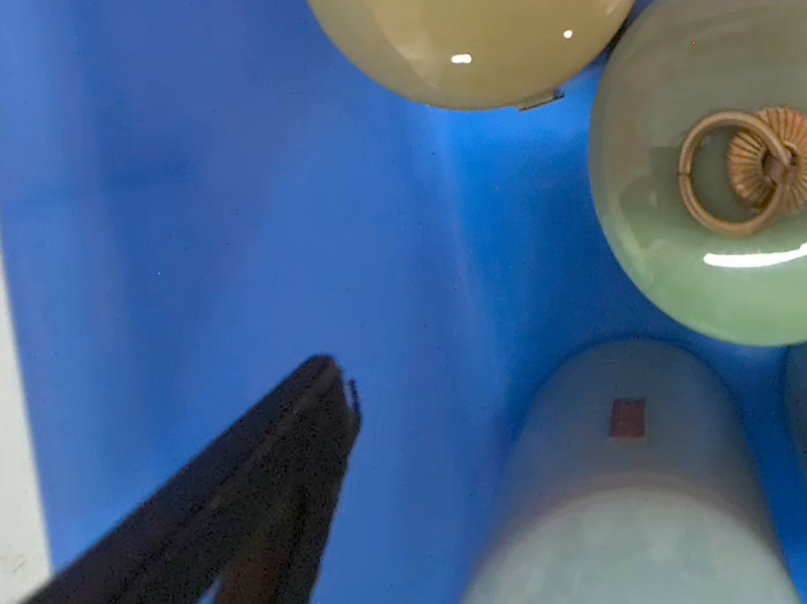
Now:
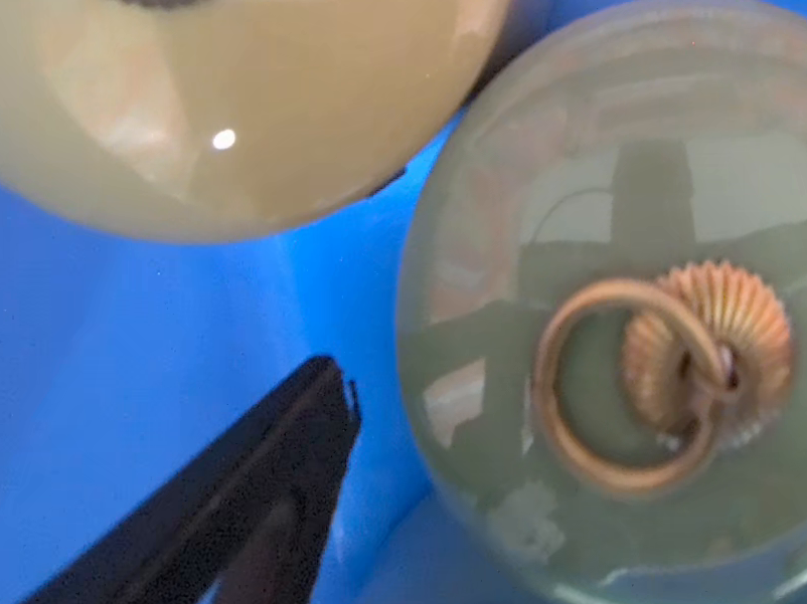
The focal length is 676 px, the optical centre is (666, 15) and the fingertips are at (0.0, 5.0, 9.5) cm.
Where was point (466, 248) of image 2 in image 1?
[633, 102]
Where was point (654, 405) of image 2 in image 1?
[745, 188]
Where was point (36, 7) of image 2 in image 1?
out of view
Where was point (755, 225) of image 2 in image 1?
[802, 89]
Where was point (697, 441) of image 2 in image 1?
[773, 205]
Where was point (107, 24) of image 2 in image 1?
out of view
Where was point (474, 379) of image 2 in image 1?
[645, 168]
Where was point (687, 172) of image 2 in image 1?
[761, 56]
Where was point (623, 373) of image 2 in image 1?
[728, 170]
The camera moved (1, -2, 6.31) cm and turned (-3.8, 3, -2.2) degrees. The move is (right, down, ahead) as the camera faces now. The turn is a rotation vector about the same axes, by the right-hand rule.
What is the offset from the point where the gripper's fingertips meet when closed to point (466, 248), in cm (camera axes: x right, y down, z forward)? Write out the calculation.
In image 1: (633, 102)
Lens distortion: small
With the camera's turn undone = (633, 102) rotated by (3.8, -3, 2.2) degrees = (595, 55)
Parallax in y = 55 - 248 = -193 px
Pixels from centre = 55 - 15 = 40 px
Depth = (focal length × move down - pixels from centre × move ahead) / parallax = (676 × (-2) - 40 × 6.31) / (-193) = (-1352 - 252.4) / (-193) = -1604.4 / (-193) = 8.3 cm
Right of the camera ≈ -2.5 cm
Down from the camera ≈ 2.7 cm
From the fingertips = (right, down, depth) - fingertips = (-2.5, 2.7, 8.3) - (0.0, 5.0, 9.5) = (-2.5, -2.3, -1.2) cm
Is that point where the fingertips would close? no
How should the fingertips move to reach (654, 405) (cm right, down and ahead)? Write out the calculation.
In image 1: (745, 188)
Lens distortion: small
With the camera's turn undone = (745, 188) rotated by (3.8, -3, 2.2) degrees = (703, 142)
Parallax in y = 142 - 405 = -263 px
Pixels from centre = 142 - 15 = 127 px
Depth = (focal length × move down - pixels from centre × move ahead) / parallax = (676 × (-2) - 127 × 6.31) / (-263) = (-1352 - 801.37) / (-263) = -2153.37 / (-263) = 8.2 cm
Right of the camera ≈ -0.1 cm
Down from the camera ≈ 4.4 cm
From the fingertips = (right, down, depth) - fingertips = (-0.1, 4.4, 8.2) - (0.0, 5.0, 9.5) = (-0.1, -0.6, -1.3) cm
Is that point where the fingertips would close? maybe
